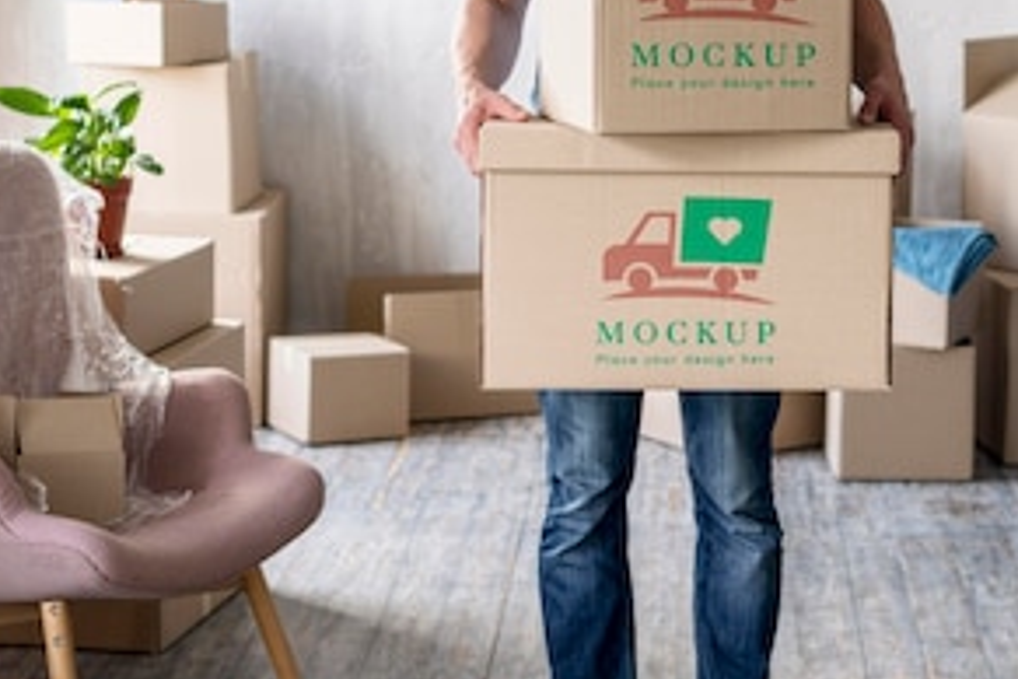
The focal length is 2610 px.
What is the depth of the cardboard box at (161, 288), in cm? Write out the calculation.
Endpoints: (95, 274), (214, 274)
True size ~ 21.2 cm
Size in the image = 214 - 95 = 119 px
Depth = focal length * true size / size in the image = 2610 * 21.2 / 119 = 465.0 cm
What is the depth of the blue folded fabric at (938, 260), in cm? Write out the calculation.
Endpoints: (892, 248), (996, 248)
True size ~ 21.0 cm
Size in the image = 996 - 892 = 104 px
Depth = focal length * true size / size in the image = 2610 * 21.0 / 104 = 527.0 cm
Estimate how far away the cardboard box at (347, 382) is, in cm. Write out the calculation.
Endpoints: (266, 389), (411, 389)
True size ~ 31.0 cm
Size in the image = 411 - 266 = 145 px
Depth = focal length * true size / size in the image = 2610 * 31.0 / 145 = 558.0 cm
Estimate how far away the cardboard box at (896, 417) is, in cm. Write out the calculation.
Endpoints: (825, 412), (976, 412)
True size ~ 30.6 cm
Size in the image = 976 - 825 = 151 px
Depth = focal length * true size / size in the image = 2610 * 30.6 / 151 = 528.9 cm
